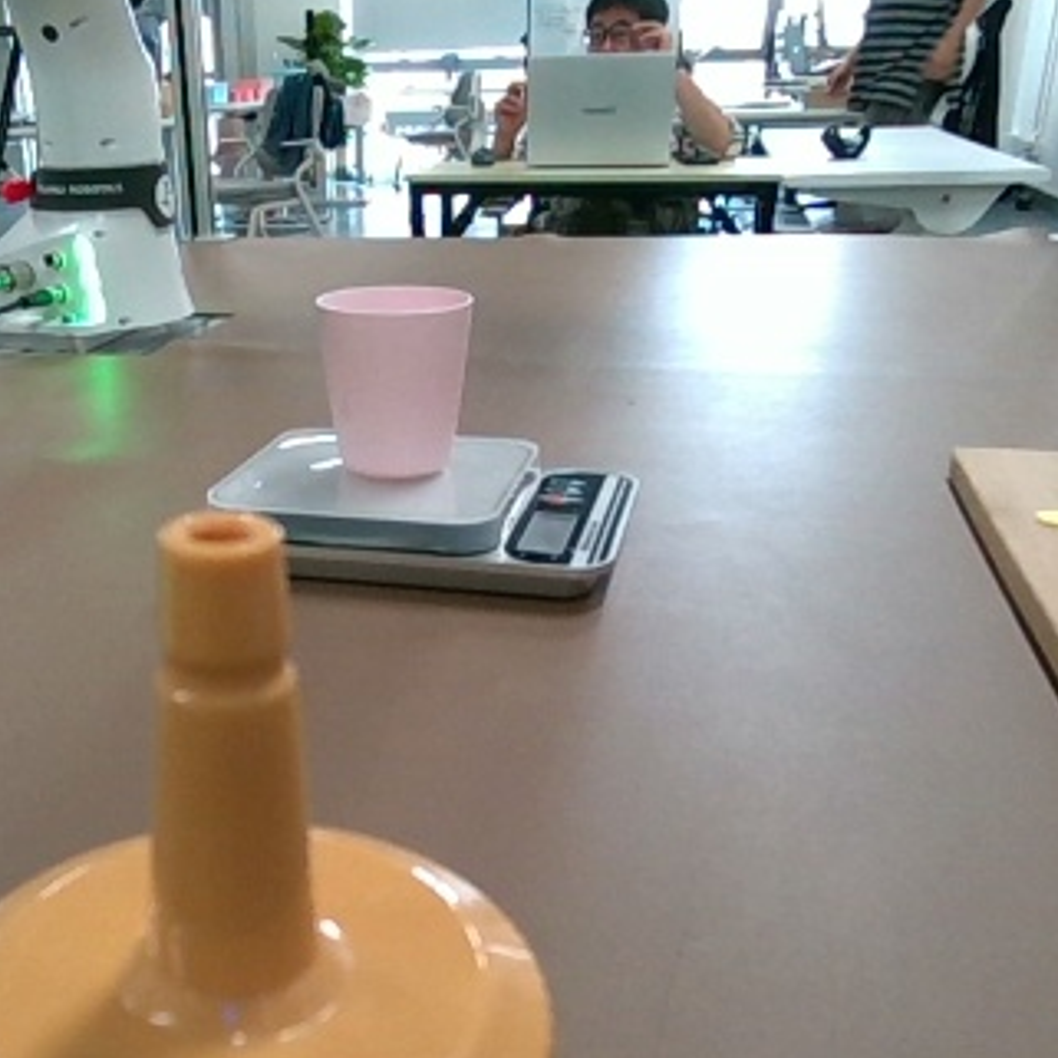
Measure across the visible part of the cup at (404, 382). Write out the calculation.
Real size ≈ 6.5 cm
Edges: (327, 382), (463, 382)
Size in pixels = 463 - 327 = 136 px
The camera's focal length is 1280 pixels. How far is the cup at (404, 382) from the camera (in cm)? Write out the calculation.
Distance = focal length × real size / size in pixels = 1280 × 6.5 / 136 = 61.2 cm
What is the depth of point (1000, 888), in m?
0.377
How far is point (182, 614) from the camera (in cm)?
9.1
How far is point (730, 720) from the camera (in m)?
0.476
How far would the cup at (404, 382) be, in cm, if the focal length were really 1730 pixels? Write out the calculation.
Distance = focal length × real size / size in pixels = 1730 × 6.5 / 136 = 82.7 cm
